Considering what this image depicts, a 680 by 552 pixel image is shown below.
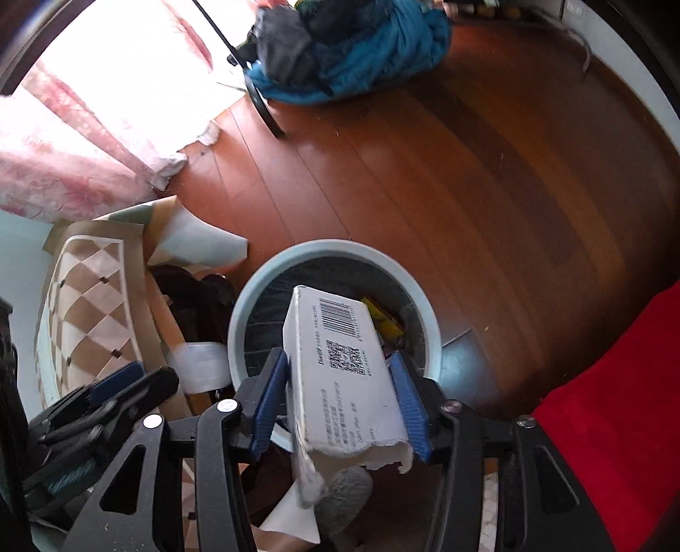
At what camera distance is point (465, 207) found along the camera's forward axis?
0.502 meters

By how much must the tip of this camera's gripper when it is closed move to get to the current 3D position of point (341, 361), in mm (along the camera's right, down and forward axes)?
(0, -7, -26)

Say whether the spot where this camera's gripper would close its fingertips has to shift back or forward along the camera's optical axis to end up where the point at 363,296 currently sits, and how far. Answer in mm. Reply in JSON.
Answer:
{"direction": "forward", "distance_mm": 307}

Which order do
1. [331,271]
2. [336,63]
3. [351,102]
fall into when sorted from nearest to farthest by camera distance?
1. [331,271]
2. [336,63]
3. [351,102]

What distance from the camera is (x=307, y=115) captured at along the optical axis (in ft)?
2.153

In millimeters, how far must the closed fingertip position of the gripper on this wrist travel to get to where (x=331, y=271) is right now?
216

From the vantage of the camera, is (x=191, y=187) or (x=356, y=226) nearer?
(x=356, y=226)

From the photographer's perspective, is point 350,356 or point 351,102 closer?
point 350,356

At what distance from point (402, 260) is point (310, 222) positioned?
23.0 cm

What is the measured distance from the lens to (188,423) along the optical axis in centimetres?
6.6

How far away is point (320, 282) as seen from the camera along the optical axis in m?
0.365

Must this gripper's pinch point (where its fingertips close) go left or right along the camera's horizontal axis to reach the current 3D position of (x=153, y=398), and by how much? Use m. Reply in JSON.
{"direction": "left", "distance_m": 0.105}

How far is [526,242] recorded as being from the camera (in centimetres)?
45.3

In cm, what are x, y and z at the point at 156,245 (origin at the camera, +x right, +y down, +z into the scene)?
(-35.0, -8.3, 41.4)

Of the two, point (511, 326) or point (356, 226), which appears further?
point (356, 226)

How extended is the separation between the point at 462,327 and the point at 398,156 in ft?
1.360

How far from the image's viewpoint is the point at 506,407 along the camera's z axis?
41.9 centimetres

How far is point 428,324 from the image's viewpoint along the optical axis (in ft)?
0.787

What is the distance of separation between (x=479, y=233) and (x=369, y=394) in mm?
512

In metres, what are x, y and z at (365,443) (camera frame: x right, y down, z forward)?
(0.009, 0.050, 0.073)

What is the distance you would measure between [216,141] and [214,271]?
0.506m

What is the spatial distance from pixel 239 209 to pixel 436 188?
0.513 metres

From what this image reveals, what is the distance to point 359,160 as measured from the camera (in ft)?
1.926

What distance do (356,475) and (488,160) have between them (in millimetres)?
768

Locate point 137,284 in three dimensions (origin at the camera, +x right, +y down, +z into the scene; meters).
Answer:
(-0.327, -0.006, 0.336)

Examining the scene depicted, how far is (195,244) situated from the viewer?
0.506m

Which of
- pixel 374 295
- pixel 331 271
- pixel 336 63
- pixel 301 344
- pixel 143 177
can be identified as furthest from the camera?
pixel 143 177
